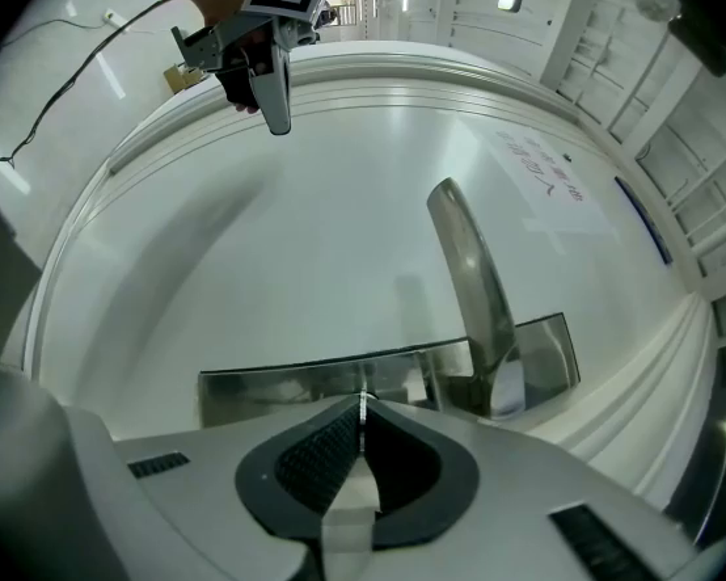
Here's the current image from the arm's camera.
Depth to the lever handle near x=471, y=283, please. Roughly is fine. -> around 9cm
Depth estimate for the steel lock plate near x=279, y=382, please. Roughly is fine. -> around 13cm
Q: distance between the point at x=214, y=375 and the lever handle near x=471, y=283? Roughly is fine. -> around 19cm
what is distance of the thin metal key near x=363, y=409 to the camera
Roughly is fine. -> around 9cm
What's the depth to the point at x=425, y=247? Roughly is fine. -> around 17cm
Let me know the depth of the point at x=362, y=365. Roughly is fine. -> around 13cm
